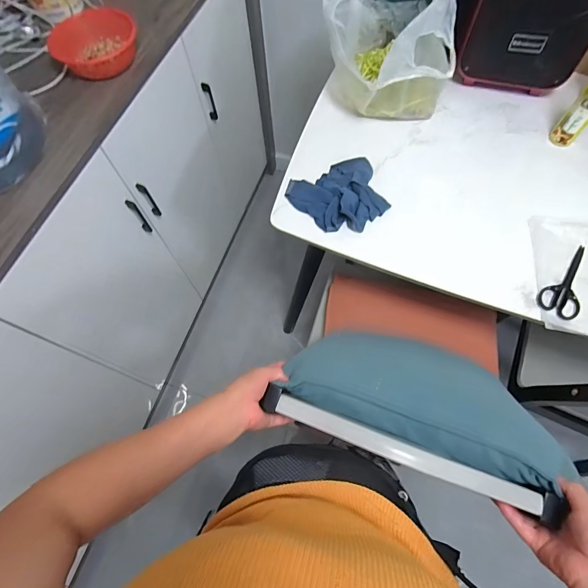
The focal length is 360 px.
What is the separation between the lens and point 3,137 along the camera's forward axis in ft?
2.023

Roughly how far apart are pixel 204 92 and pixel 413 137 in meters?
0.608

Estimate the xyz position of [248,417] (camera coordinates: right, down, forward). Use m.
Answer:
(-0.056, 0.153, 0.439)

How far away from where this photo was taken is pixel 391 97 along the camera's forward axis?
81.8 cm

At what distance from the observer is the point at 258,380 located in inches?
18.68

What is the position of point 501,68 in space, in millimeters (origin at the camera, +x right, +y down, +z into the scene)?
(488, -529, 846)

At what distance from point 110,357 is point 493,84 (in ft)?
4.014

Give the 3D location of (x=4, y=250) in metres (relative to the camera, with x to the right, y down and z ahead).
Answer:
(-0.494, -0.074, 0.611)

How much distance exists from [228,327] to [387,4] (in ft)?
3.889

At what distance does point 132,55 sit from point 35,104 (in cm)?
22.9

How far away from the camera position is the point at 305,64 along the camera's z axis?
1525mm

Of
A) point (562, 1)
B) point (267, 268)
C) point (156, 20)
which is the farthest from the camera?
point (267, 268)

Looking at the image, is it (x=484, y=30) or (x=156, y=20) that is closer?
(x=484, y=30)

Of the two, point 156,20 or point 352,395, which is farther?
point 156,20

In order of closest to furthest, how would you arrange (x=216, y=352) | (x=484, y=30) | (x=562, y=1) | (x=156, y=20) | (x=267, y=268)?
(x=562, y=1) → (x=484, y=30) → (x=156, y=20) → (x=216, y=352) → (x=267, y=268)

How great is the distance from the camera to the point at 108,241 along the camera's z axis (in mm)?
828

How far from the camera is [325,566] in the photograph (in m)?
0.245

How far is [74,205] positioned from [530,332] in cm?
112.8

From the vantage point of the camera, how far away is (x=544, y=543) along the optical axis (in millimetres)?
399

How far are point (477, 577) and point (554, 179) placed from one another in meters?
1.432

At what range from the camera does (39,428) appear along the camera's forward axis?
2.533 feet

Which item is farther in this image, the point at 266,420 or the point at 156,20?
the point at 156,20

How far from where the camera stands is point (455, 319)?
3.189 feet
